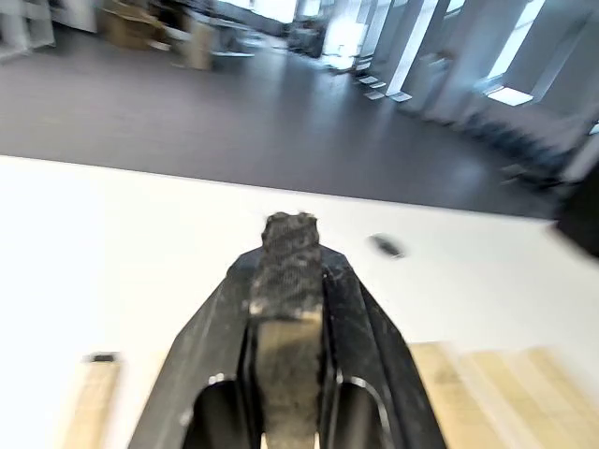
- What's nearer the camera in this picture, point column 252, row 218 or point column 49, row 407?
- point column 49, row 407
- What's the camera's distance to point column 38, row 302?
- around 236 mm
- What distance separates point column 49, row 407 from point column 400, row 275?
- around 370 mm
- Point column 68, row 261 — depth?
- around 275 mm
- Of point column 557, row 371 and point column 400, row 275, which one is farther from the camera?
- point column 400, row 275
